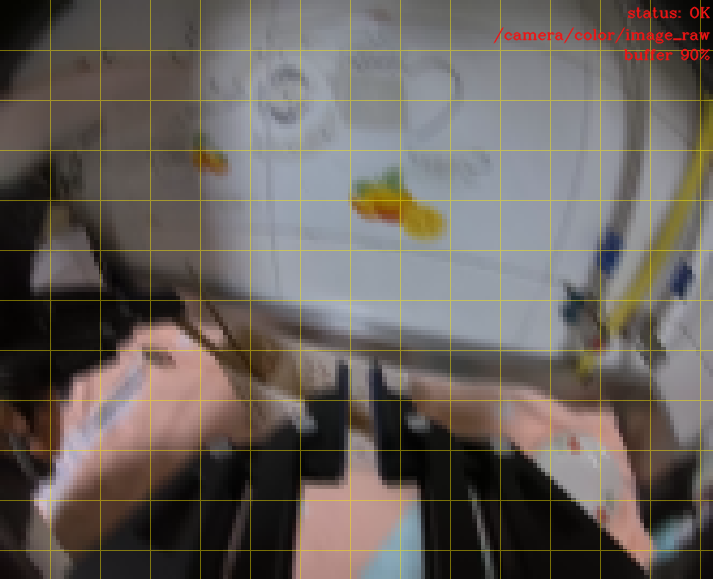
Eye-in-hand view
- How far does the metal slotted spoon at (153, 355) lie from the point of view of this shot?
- 14.8 in
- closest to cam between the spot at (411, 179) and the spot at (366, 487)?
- The spot at (411, 179)
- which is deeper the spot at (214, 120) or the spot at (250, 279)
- The spot at (250, 279)
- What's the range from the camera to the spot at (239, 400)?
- 11.8 in
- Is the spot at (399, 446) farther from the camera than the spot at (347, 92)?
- No
